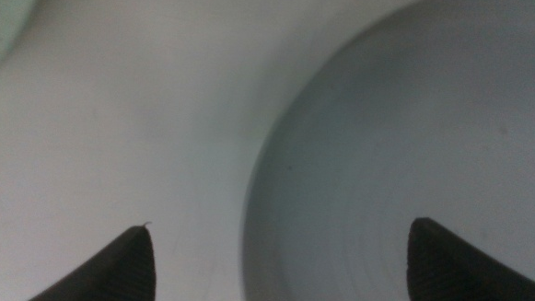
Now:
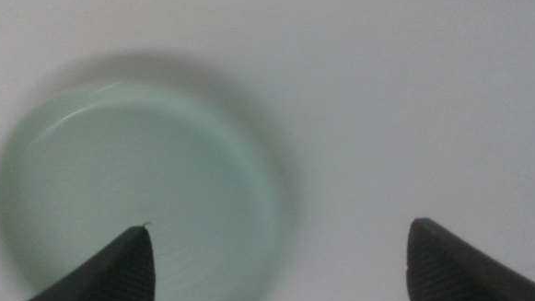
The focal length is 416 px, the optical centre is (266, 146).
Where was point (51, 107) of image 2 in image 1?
out of view
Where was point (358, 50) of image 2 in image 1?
out of view
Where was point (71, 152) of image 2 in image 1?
out of view
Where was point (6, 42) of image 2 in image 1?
out of view
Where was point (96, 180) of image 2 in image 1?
out of view
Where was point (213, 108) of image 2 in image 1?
out of view
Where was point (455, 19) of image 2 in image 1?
out of view
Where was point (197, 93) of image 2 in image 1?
out of view
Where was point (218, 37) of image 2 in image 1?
out of view
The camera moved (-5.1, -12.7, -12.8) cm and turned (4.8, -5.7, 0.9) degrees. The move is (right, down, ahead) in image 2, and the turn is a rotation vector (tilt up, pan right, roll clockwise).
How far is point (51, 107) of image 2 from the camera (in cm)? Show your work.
In image 1: out of view, so can't triangulate
Depth by eye: about 27.3 cm
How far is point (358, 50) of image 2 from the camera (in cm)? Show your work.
In image 1: out of view, so can't triangulate
Depth by eye: about 26.7 cm
